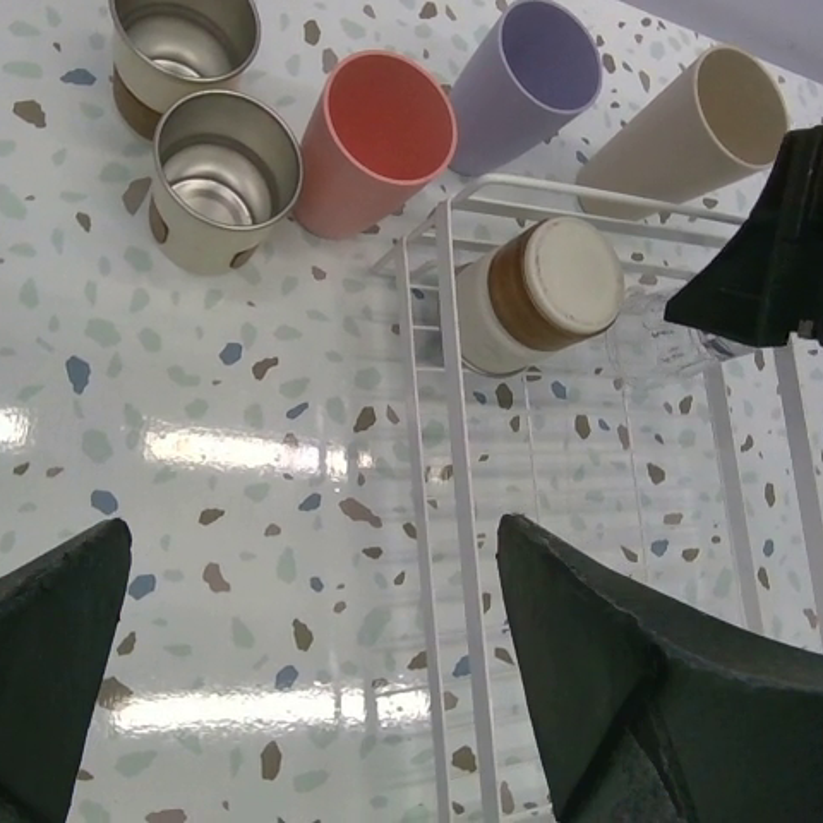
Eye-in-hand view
Q1. How far are the fingers' ends from the lavender cup seen at 552,59? Measure in inches.
A1. 16.3 inches.

Q2. How far in front of the tool tip does the beige cup seen at 544,292 sit along the gripper's pointing direction, ignoring sideways offset? Measure in inches.
A2. 7.6 inches.

Q3. gripper pushed 6 inches where it points... still short of the coral-red cup seen at 381,129?
A3. Yes.

Q4. Left or right of the gripper: the coral-red cup seen at 381,129?
A4. Right.

Q5. Is the beige cup seen at 544,292 leftward or rightward of the gripper?
A5. Right.

